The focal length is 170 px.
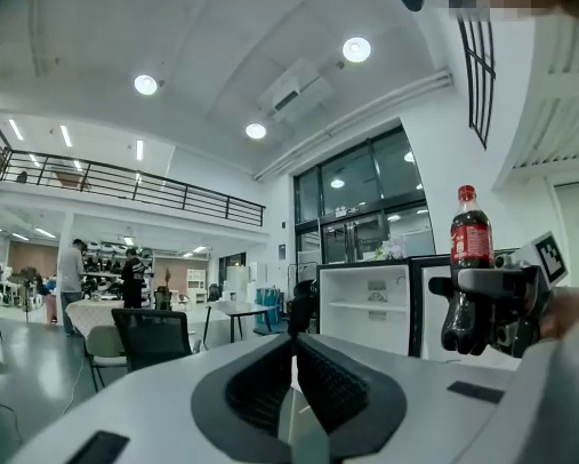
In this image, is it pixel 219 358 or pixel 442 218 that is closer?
pixel 219 358

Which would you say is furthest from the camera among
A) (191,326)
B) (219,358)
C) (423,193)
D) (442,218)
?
(191,326)

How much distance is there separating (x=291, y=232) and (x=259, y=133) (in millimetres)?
2914

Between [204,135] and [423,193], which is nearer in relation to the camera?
[423,193]

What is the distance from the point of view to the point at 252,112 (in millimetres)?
3953

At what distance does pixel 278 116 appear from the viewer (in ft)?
12.860

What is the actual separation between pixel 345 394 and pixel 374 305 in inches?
33.22

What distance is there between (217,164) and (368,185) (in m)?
4.447

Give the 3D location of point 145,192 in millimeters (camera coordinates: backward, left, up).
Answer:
(-3556, 3543, 1047)

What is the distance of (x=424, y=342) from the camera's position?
0.387 meters

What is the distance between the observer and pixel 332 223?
4.401 m

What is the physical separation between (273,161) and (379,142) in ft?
10.035

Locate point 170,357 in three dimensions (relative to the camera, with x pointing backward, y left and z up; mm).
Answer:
(-809, 770, -782)

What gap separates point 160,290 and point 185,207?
2.250m

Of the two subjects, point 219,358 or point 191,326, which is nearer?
point 219,358

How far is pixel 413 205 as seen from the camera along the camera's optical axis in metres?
3.087

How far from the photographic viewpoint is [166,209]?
3.628m

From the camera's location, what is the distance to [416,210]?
10.004 feet

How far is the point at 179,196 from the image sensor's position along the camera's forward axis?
4097 millimetres

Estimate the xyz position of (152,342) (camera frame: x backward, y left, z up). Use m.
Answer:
(-0.793, 0.877, -0.676)

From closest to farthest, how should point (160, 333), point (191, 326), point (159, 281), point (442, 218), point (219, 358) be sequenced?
point (219, 358), point (160, 333), point (442, 218), point (191, 326), point (159, 281)

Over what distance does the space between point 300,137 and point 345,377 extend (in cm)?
543.1

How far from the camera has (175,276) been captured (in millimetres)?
4589
